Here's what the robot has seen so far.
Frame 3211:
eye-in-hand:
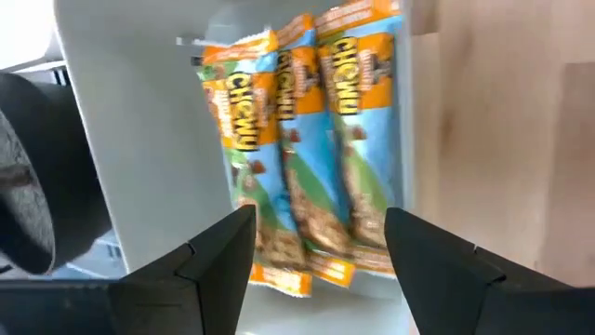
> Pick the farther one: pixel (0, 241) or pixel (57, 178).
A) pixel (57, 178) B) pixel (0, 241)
B
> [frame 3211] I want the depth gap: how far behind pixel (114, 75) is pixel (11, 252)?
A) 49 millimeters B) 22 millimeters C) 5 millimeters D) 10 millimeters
A
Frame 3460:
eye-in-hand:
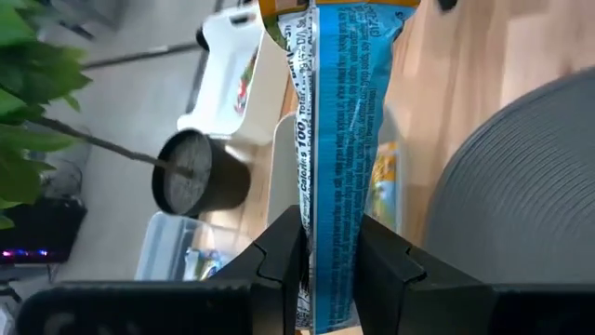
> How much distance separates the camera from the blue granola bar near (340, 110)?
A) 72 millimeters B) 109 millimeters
A
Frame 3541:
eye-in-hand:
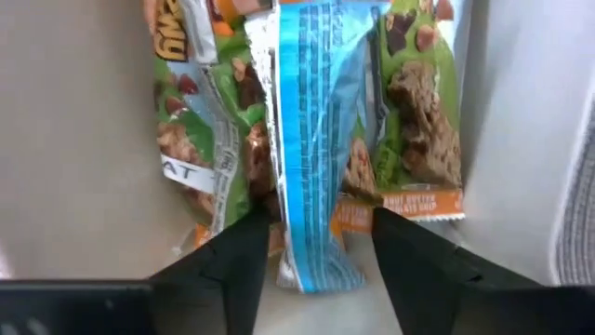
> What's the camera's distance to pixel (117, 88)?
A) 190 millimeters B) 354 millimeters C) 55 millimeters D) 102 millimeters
D
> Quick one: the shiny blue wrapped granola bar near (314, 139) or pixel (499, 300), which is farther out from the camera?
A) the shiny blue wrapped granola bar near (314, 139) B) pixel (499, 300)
A
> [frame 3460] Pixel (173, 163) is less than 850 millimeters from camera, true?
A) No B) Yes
B
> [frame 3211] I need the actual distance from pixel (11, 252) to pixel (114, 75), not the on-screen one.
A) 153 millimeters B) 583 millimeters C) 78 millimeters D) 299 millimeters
A
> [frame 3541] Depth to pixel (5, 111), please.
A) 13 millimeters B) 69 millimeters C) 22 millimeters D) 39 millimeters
B
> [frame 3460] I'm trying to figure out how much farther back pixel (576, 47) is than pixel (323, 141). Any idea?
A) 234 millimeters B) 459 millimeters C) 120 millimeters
A
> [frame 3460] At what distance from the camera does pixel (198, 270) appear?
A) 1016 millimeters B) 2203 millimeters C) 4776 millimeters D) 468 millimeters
D
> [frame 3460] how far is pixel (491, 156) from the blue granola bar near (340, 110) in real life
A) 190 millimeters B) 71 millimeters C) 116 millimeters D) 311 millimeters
D
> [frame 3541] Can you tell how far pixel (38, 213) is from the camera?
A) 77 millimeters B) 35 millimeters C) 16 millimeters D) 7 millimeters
A
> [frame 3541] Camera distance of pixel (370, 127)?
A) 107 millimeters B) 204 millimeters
A
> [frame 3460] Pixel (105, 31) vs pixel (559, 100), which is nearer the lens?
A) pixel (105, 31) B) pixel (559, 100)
B
